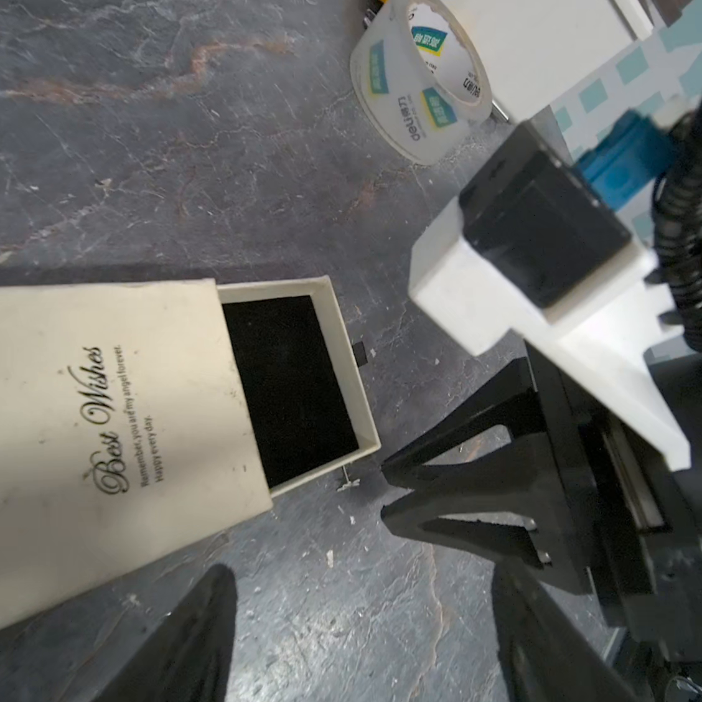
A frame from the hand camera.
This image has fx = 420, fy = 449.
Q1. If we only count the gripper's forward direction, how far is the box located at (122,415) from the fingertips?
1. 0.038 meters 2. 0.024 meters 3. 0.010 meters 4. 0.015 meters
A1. 1. 0.038 meters

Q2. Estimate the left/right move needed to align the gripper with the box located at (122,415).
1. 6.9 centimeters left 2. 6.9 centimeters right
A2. 1. 6.9 centimeters left

